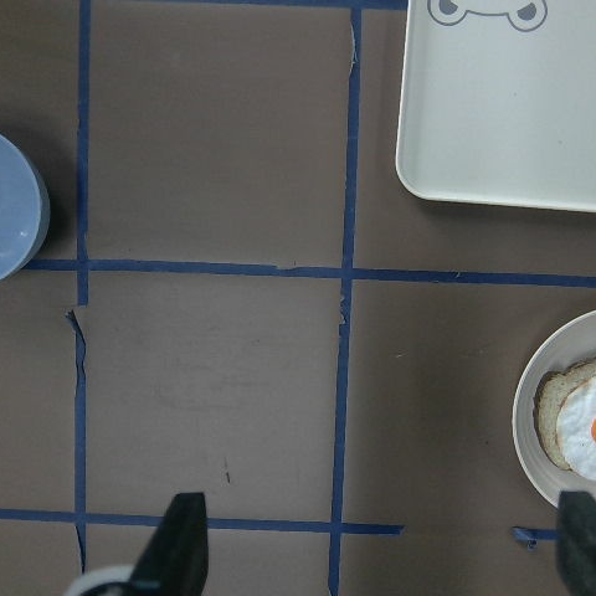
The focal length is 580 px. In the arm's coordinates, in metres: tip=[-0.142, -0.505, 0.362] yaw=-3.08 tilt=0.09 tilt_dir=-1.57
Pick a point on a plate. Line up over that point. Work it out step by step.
Plate: pixel (527, 411)
Where the gripper would land: (347, 353)
Error right in the image ≈ 0.159 m
Error up in the image ≈ -0.053 m
Image right, in the arm's axes = (cos(yaw), sin(yaw)) = (cos(-3.08), sin(-3.08)) = (-0.998, -0.062)
Image up, in the arm's axes = (-sin(yaw), cos(yaw)) = (0.062, -0.998)
Move = error right · image right + error up · image up = 0.159 · (-0.998, -0.062) + (-0.053) · (0.062, -0.998) = (-0.162, 0.043) m
Target = tip + move = (-0.142, -0.505) + (-0.162, 0.043) = (-0.304, -0.462) m
Length of the move = √((-0.162)² + 0.043²) = 0.168 m
Lined up to begin with (within 0.02 m)? 0.168 ≥ 0.02, so no
